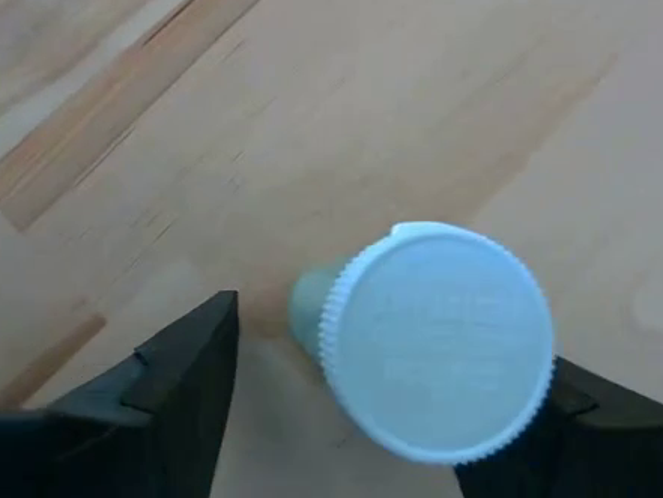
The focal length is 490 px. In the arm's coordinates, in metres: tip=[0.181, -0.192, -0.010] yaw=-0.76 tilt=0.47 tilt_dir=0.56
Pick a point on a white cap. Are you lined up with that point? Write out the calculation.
White cap: pixel (435, 342)
Going straight down, the gripper lands at: (320, 312)
Error right in the image: about 0.003 m
Error up in the image: about 0.000 m
Image right, in the arm's axes = (cos(yaw), sin(yaw)) = (cos(-0.76), sin(-0.76)) = (0.725, -0.689)
Image up, in the arm's axes = (-sin(yaw), cos(yaw)) = (0.689, 0.725)
Move = error right * image right + error up * image up = 0.003 * (0.725, -0.689) + 0.000 * (0.689, 0.725) = (0.002, -0.002) m
Target = tip + move = (0.181, -0.192) + (0.002, -0.002) = (0.183, -0.194) m
Distance to move = sqrt(0.002^2 + (-0.002)^2) = 0.003 m
Lined up (within 0.02 m)? 0.003 < 0.02, so yes
